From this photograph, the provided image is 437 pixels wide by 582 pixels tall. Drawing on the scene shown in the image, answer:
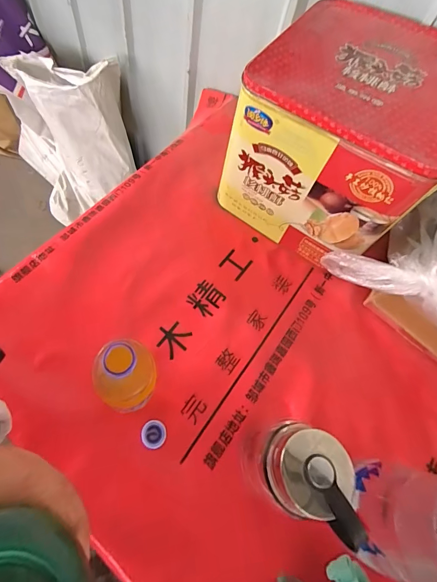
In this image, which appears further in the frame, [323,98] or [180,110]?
[180,110]

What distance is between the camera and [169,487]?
1.539 ft

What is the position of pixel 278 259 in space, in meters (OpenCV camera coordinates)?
(0.099, -0.067, 0.607)

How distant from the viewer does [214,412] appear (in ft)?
1.67

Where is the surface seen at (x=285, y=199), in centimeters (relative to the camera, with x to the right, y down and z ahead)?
(9.7, -14.8, 50.7)

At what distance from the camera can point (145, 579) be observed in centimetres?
43.6

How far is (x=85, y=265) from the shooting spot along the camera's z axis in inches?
21.85

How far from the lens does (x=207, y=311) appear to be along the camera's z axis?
556 mm

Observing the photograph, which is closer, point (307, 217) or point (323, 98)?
point (323, 98)

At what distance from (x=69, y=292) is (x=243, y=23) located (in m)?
0.66

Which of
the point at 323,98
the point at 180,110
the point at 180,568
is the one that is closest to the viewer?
the point at 323,98

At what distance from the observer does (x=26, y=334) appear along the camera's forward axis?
1.641ft

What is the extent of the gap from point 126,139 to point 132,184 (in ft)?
2.08

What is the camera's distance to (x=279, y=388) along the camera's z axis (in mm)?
535

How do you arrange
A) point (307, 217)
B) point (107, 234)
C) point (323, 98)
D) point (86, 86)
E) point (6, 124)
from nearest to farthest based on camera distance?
point (323, 98)
point (307, 217)
point (107, 234)
point (86, 86)
point (6, 124)

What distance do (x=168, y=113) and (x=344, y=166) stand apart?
86.5cm

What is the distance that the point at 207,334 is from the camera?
54.2 cm

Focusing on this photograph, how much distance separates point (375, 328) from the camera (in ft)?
1.95

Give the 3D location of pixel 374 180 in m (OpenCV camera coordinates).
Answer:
(0.180, -0.138, 0.400)

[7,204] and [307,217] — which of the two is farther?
[7,204]

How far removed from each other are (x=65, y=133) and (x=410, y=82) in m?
1.07

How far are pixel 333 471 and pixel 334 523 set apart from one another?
0.04 m

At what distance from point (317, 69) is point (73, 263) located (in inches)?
18.43
